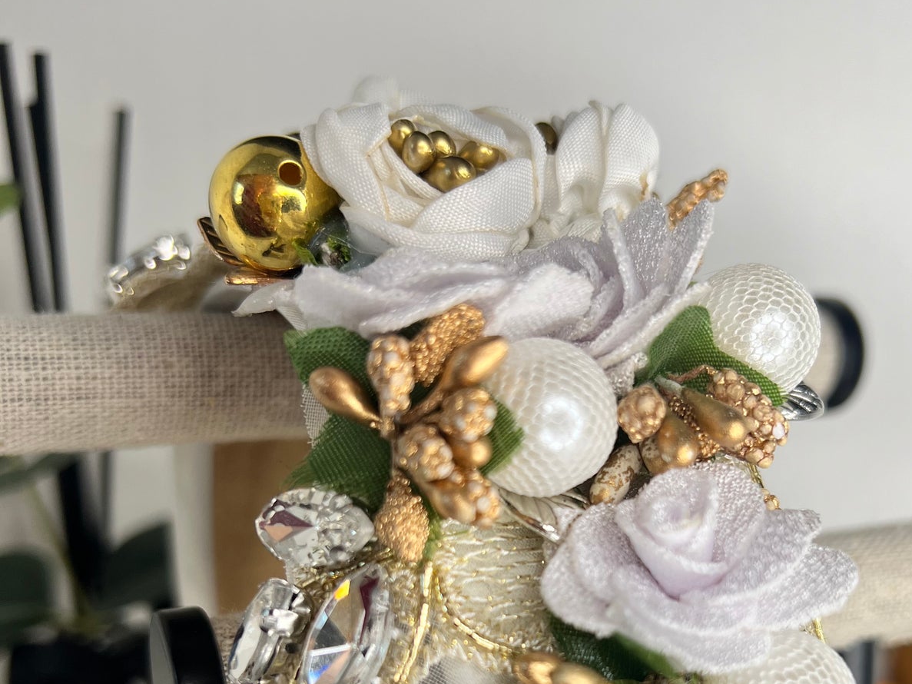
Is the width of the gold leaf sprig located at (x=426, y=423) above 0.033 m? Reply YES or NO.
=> NO
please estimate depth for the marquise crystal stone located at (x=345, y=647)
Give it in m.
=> 0.196 m
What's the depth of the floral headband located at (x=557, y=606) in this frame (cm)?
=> 19.8 cm
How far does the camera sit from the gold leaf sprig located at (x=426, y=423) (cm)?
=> 19.6 cm
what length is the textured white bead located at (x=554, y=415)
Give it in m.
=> 0.017 m
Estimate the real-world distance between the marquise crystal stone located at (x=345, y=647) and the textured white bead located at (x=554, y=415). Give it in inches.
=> 1.4 in
